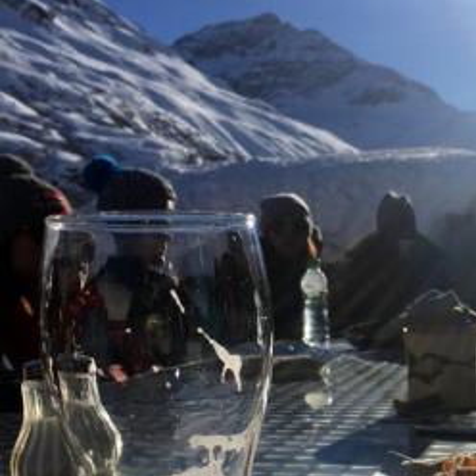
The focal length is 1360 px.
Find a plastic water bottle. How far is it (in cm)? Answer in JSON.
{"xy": [315, 306], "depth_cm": 313.8}
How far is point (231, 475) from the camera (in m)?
1.160
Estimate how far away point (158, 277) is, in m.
1.117
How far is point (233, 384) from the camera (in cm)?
115.3
